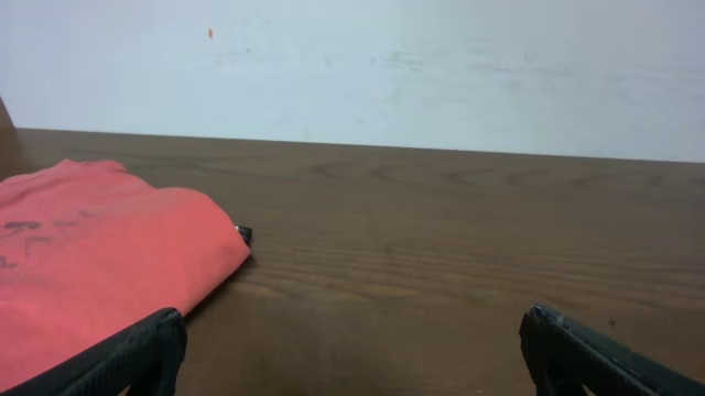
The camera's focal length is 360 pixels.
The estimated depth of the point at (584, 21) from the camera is 50.7cm.
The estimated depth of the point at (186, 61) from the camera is 55.3cm.
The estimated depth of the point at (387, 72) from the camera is 54.7cm.
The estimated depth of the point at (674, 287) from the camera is 35.6cm.
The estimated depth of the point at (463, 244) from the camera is 39.4cm.
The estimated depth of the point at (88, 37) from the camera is 54.4cm.
